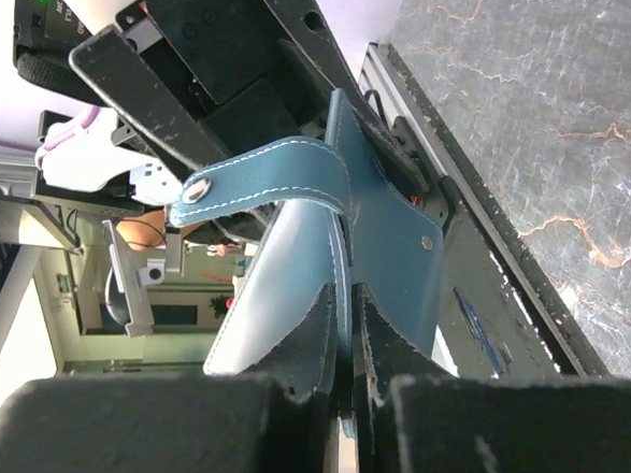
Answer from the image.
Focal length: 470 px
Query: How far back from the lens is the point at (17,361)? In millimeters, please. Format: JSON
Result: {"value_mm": 4042}
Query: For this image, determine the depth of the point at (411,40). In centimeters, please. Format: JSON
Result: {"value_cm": 59.8}
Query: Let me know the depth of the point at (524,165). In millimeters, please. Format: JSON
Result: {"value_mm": 368}
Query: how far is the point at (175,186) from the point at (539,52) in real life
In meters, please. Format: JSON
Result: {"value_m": 0.390}
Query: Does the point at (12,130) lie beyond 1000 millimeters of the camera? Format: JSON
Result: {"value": false}
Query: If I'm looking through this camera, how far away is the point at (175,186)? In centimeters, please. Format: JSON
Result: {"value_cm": 53.5}
